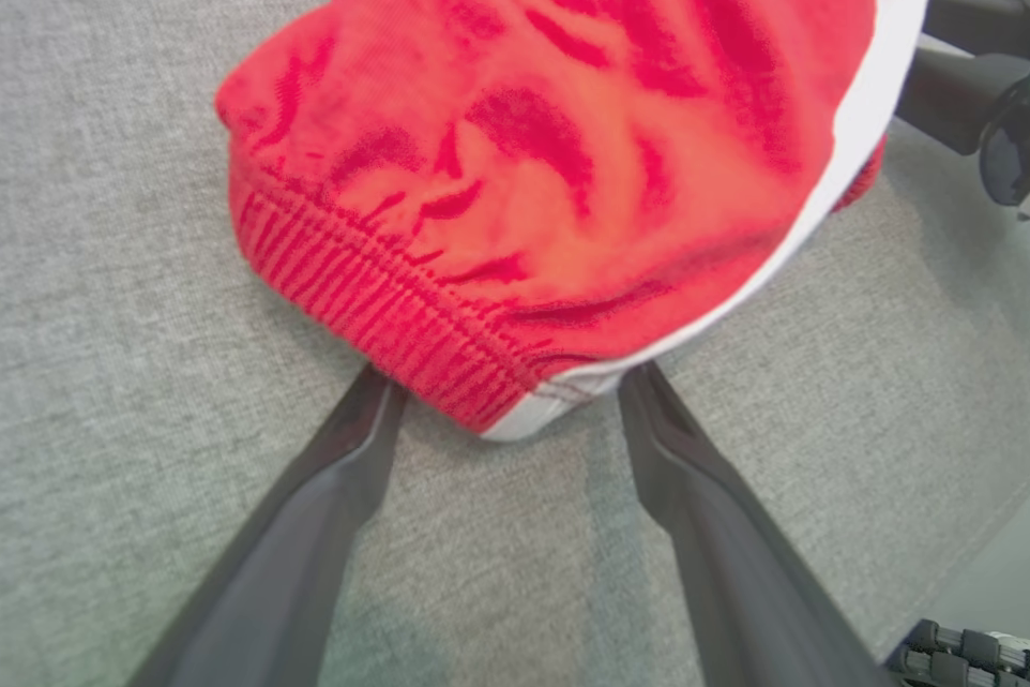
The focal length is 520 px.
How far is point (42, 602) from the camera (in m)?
0.07
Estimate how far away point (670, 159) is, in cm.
8.4
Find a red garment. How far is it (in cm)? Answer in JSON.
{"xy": [550, 148], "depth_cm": 8.5}
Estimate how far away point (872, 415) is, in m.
0.14
